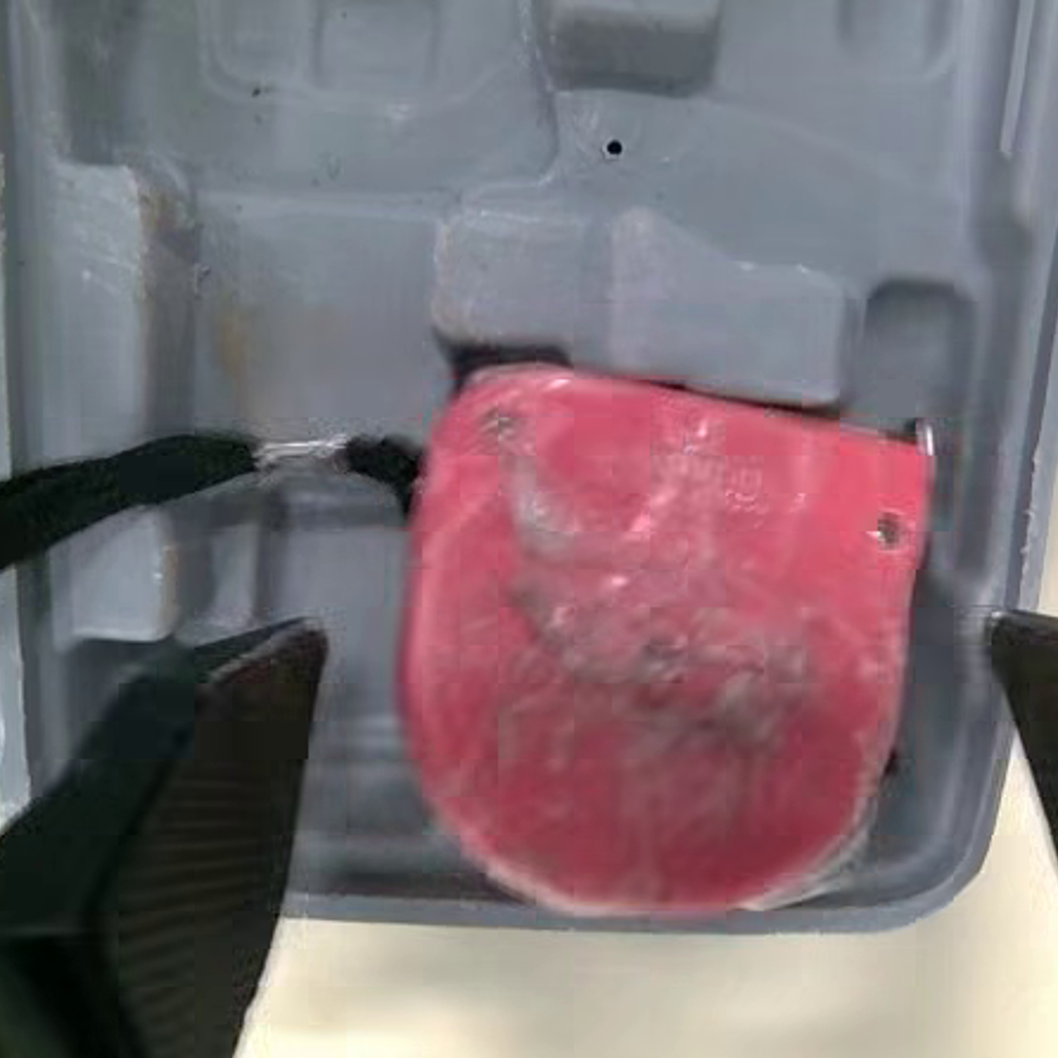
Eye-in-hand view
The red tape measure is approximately 5.3cm in width.
